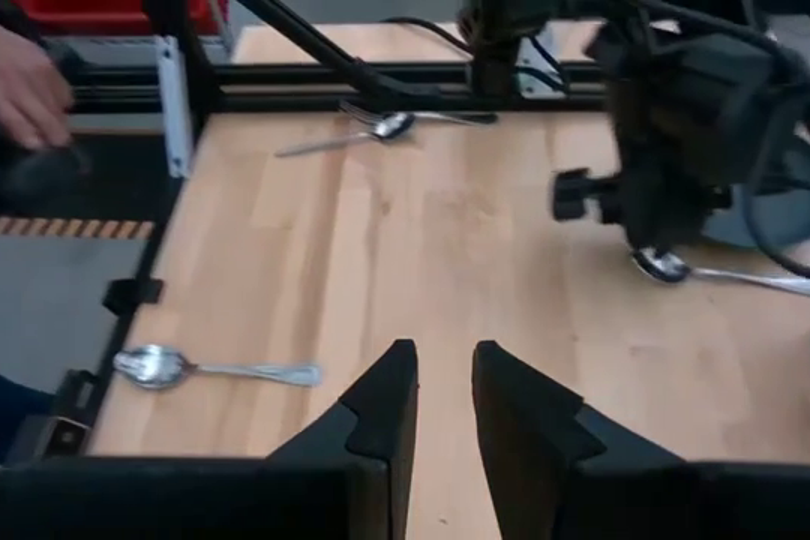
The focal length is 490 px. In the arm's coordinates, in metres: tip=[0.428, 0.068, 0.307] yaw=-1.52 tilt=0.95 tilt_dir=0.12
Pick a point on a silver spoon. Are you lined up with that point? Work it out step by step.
Silver spoon: pixel (155, 366)
Where the gripper would land if lowered straight down: (454, 523)
Error right in the image ≈ -0.257 m
Error up in the image ≈ 0.123 m
Image right, in the arm's axes = (cos(yaw), sin(yaw)) = (cos(-1.52), sin(-1.52)) = (0.051, -0.999)
Image up, in the arm's axes = (-sin(yaw), cos(yaw)) = (0.999, 0.051)
Move = error right * image right + error up * image up = -0.257 * (0.051, -0.999) + 0.123 * (0.999, 0.051) = (0.110, 0.263) m
New position = tip + move = (0.428, 0.068) + (0.110, 0.263) = (0.538, 0.331) m
Length of the move = sqrt(0.110^2 + 0.263^2) = 0.285 m
Lined up (within 0.02 m)? 0.285 >= 0.02, so no
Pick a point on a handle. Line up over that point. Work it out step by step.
Handle: pixel (302, 375)
Where the gripper would land if lowered straight down: (454, 523)
Error right in the image ≈ -0.128 m
Error up in the image ≈ 0.119 m
Image right, in the arm's axes = (cos(yaw), sin(yaw)) = (cos(-1.52), sin(-1.52)) = (0.051, -0.999)
Image up, in the arm's axes = (-sin(yaw), cos(yaw)) = (0.999, 0.051)
Move = error right * image right + error up * image up = -0.128 * (0.051, -0.999) + 0.119 * (0.999, 0.051) = (0.112, 0.134) m
New position = tip + move = (0.428, 0.068) + (0.112, 0.134) = (0.540, 0.202) m
Length of the move = sqrt(0.112^2 + 0.134^2) = 0.175 m
Lined up before the move (within 0.02 m)? 0.175 >= 0.02, so no
